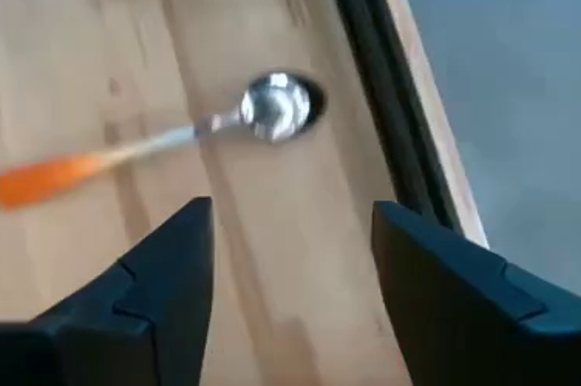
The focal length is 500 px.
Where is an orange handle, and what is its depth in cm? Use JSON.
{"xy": [37, 181], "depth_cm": 22.7}
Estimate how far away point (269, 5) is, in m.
0.275
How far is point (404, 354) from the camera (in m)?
0.085
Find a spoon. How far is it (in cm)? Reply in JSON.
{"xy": [282, 104], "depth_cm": 25.9}
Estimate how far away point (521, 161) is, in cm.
123.0
